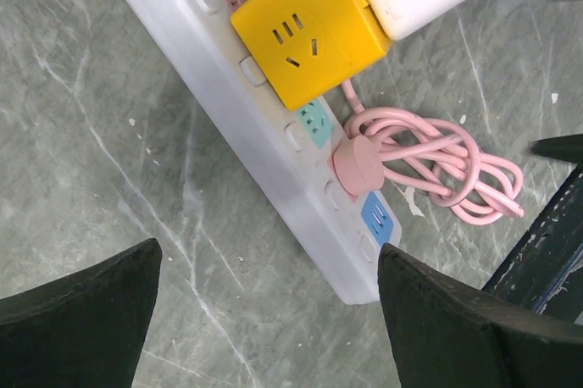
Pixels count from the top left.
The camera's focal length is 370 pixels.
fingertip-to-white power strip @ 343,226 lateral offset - 41mm right
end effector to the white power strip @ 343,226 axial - 45mm
